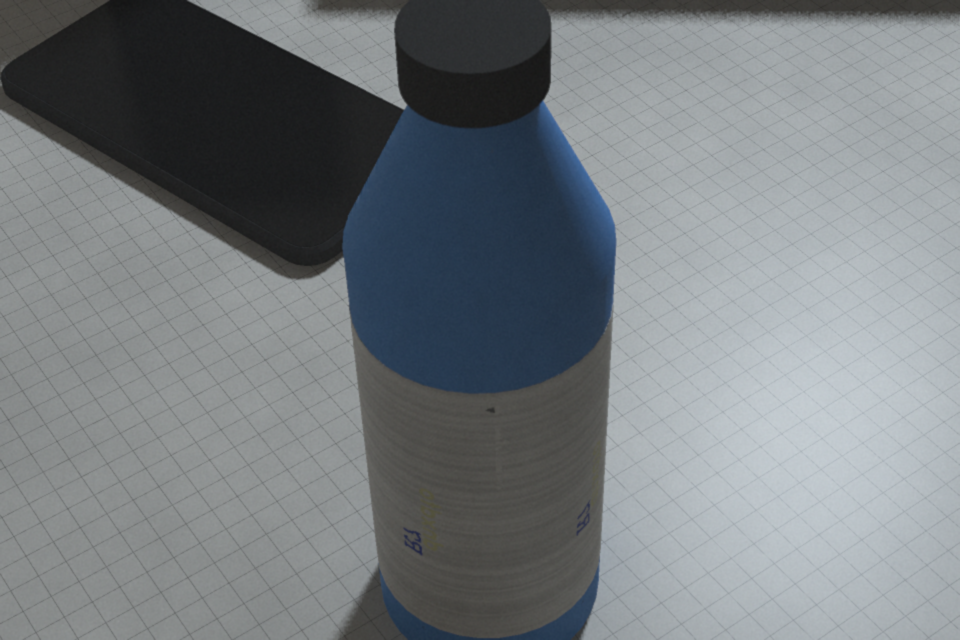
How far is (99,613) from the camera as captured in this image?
43.3 cm

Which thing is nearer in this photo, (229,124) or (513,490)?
(513,490)

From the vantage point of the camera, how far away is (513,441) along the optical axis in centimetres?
35.3

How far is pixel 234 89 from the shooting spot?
576 mm

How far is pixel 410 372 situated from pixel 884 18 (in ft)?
1.113

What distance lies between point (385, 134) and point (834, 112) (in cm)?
15.8

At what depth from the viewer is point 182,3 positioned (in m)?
0.613

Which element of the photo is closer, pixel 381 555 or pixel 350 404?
pixel 381 555

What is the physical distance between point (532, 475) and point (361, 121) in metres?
0.229

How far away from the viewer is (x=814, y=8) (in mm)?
616

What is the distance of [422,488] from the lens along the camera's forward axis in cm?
37.0

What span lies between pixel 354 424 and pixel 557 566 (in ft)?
0.340

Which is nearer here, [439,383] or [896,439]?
[439,383]

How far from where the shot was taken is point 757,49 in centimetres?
59.9

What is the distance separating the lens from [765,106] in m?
0.575

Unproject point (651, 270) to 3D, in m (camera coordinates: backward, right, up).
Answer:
(-0.519, 0.055, 0.016)

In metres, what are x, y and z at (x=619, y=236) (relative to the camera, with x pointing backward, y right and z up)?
(-0.530, 0.046, 0.027)
